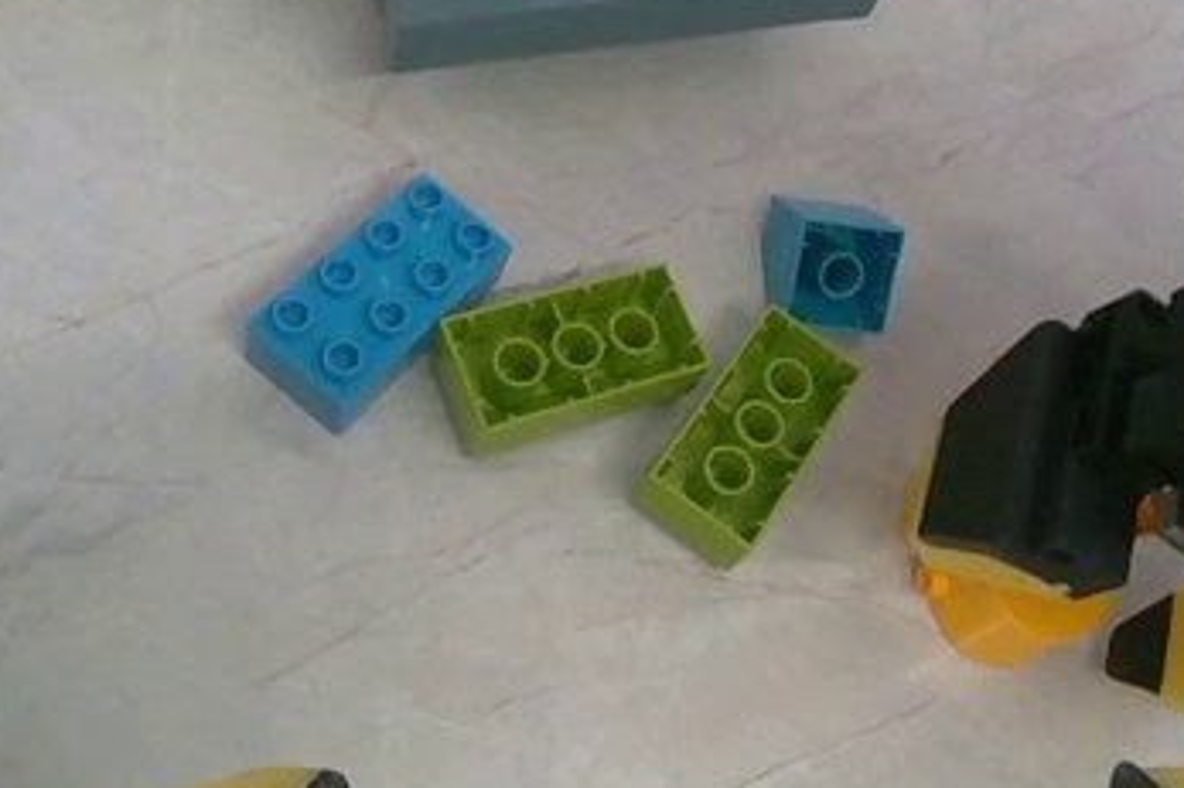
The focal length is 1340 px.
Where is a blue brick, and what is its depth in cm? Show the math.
Location: (377, 298)
Edge pixels: (281, 389), (467, 208)
Size in pixels = sqrt((467 - 281)^2 + (389 - 208)^2) = 260 px
True size ≈ 6.6 cm
Distance from the camera = focal length * true size / size in pixels = 1340 * 6.6 / 260 = 34.0 cm
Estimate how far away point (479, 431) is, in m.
0.33
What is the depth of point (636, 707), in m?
0.33
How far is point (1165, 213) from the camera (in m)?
0.46
